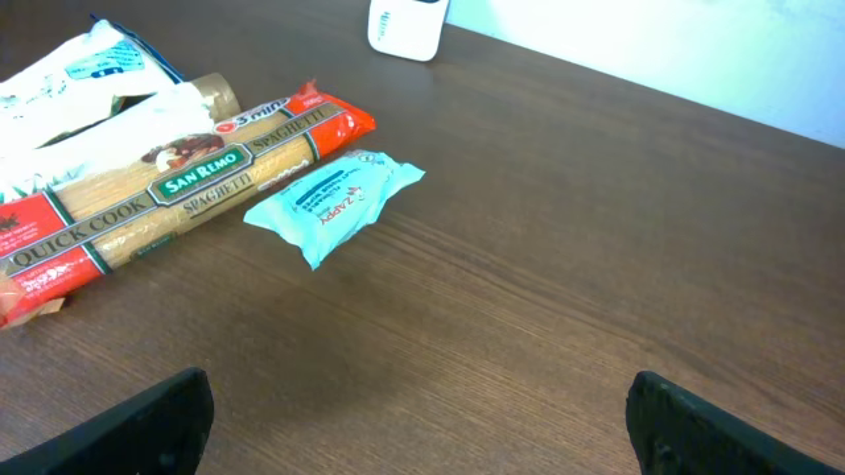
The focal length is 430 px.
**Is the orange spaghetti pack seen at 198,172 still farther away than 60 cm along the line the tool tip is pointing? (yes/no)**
no

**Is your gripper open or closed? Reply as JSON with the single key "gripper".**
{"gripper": "open"}

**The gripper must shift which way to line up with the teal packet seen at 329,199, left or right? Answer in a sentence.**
Pretty sure it's left.

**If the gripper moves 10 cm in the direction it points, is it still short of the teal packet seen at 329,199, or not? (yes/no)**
yes

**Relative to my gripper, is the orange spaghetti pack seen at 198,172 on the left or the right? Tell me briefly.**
Confirmed: left.

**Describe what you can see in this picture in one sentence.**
Two black gripper fingers reach over a dark brown wooden table with a red-ended pack of San Remo spaghetti, a small teal packet and some white packages at the left, and part of a white object at the top edge.

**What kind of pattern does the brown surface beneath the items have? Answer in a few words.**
Dark wood grain

